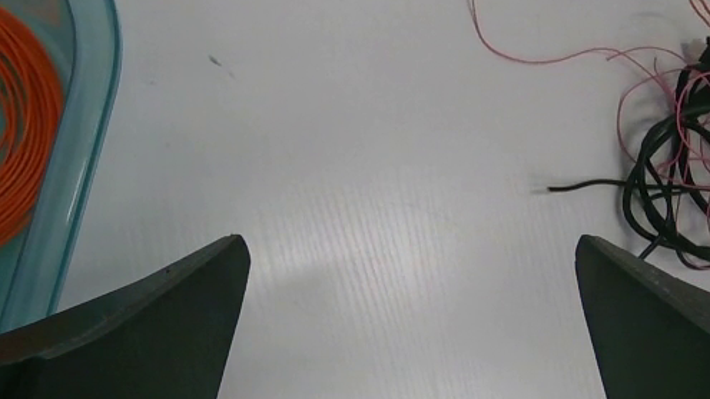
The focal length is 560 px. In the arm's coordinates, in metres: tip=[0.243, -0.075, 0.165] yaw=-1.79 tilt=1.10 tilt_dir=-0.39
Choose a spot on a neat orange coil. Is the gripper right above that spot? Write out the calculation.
Neat orange coil: pixel (9, 79)
Spot straight below the gripper: (317, 269)
Error right in the picture ≈ -0.148 m
Error up in the picture ≈ 0.084 m
Picture right, in the arm's axes = (cos(yaw), sin(yaw)) = (cos(-1.79), sin(-1.79)) = (-0.217, -0.976)
Picture up, in the arm's axes = (-sin(yaw), cos(yaw)) = (0.976, -0.217)
Move = error right · picture right + error up · picture up = -0.148 · (-0.217, -0.976) + 0.084 · (0.976, -0.217) = (0.114, 0.126) m
Target = tip + move = (0.243, -0.075) + (0.114, 0.126) = (0.357, 0.051) m
Length of the move = √(0.114² + 0.126²) = 0.170 m
Lined up (within 0.02 m)? 0.170 ≥ 0.02, so no
